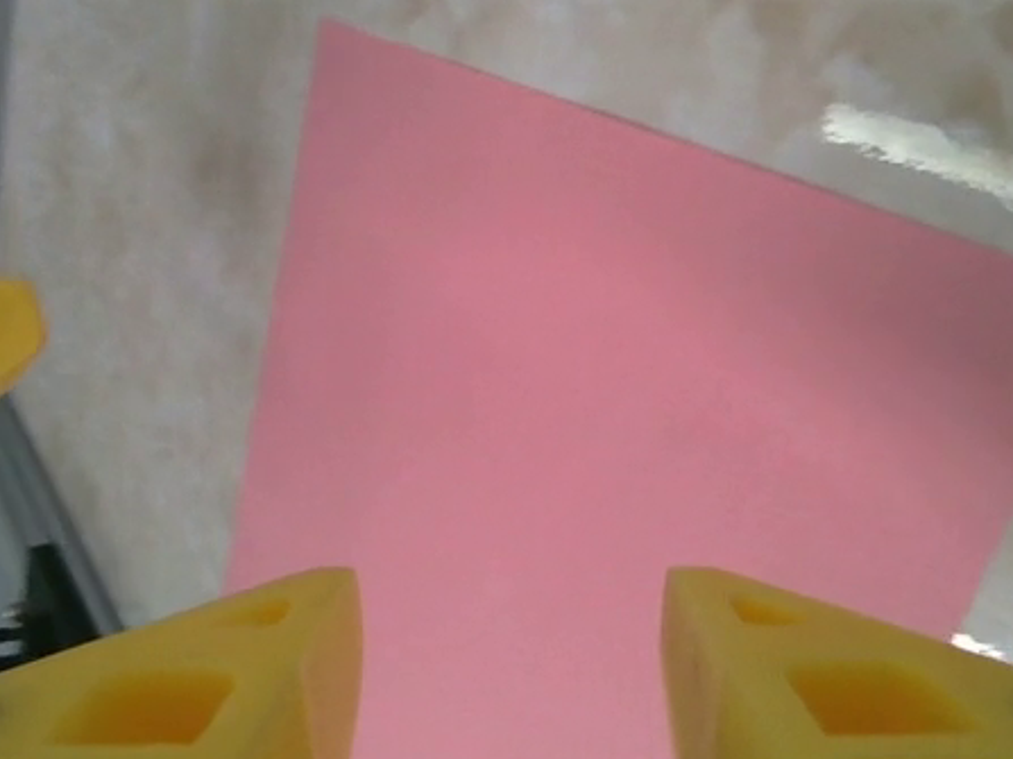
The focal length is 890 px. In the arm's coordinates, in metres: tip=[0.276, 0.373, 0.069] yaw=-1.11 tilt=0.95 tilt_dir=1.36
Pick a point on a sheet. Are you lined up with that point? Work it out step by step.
Sheet: at (642, 374)
Spot straight below the gripper: (802, 528)
Error right in the picture ≈ -0.029 m
Error up in the picture ≈ 0.022 m
Picture right, in the arm's axes = (cos(yaw), sin(yaw)) = (cos(-1.11), sin(-1.11)) = (0.445, -0.896)
Picture up, in the arm's axes = (-sin(yaw), cos(yaw)) = (0.896, 0.445)
Move = error right × picture right + error up × picture up = -0.029 × (0.445, -0.896) + 0.022 × (0.896, 0.445) = (0.007, 0.036) m
Goal = tip + move = (0.276, 0.373) + (0.007, 0.036) = (0.283, 0.409) m
Length of the move = √(0.007² + 0.036²) = 0.037 m
Lined up (within 0.02 m)? 0.037 ≥ 0.02, so no
